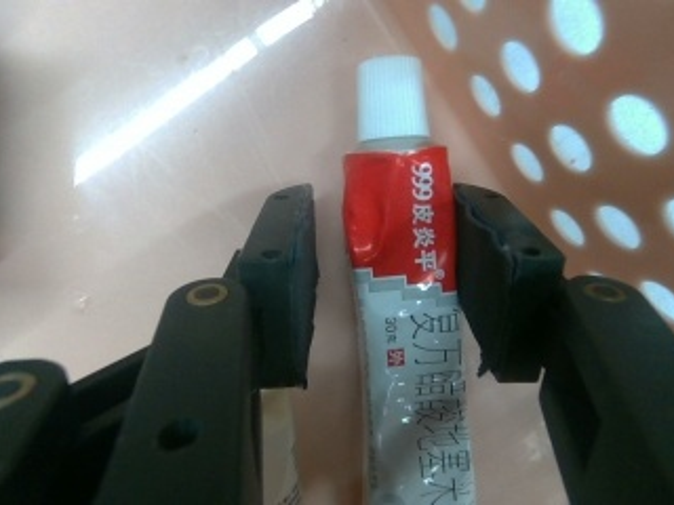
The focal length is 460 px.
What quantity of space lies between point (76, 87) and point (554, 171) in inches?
4.12

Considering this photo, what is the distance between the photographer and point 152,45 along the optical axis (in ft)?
0.35

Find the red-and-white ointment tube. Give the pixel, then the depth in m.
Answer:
(407,306), 0.087 m

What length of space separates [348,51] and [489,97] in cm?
3.7

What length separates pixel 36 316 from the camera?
11.1 cm

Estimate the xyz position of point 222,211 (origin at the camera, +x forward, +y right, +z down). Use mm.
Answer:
(109, -27, -10)

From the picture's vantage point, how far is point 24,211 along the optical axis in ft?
0.36

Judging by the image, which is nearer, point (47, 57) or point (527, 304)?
point (527, 304)

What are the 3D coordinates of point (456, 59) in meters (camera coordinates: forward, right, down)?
(0.088, 0.023, -0.038)

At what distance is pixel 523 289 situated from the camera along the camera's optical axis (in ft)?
0.23

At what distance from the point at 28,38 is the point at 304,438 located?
0.373 feet

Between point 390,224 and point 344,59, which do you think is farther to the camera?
point 344,59

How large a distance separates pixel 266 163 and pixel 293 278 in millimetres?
45

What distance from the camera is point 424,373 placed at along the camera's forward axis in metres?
0.09

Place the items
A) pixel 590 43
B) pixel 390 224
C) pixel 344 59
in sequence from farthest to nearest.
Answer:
1. pixel 344 59
2. pixel 390 224
3. pixel 590 43

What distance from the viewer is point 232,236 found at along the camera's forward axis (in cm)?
10.9

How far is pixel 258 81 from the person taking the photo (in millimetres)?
106

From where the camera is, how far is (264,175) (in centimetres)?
10.8
